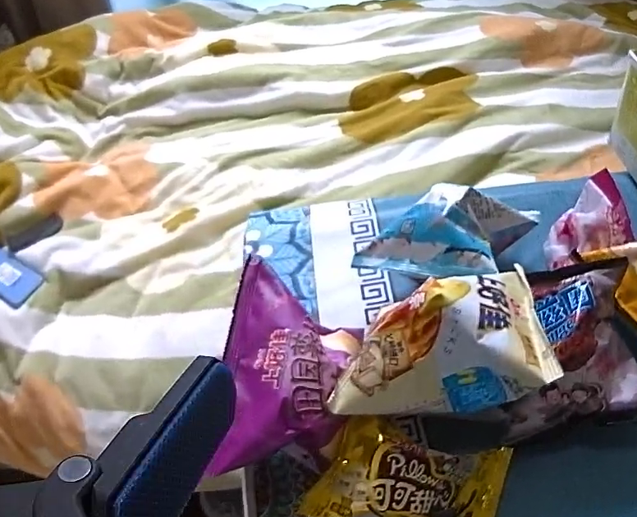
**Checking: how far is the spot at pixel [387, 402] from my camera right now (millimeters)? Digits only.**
263

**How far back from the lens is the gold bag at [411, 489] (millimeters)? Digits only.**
251

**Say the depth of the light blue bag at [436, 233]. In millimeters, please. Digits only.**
347

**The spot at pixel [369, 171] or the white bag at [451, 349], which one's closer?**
white bag at [451, 349]

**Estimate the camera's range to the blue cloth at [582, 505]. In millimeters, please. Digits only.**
262

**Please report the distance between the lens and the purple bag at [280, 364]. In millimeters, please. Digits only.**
279

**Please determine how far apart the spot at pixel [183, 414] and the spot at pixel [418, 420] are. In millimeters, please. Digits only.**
264

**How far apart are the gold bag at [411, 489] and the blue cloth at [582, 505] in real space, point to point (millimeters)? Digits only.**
118

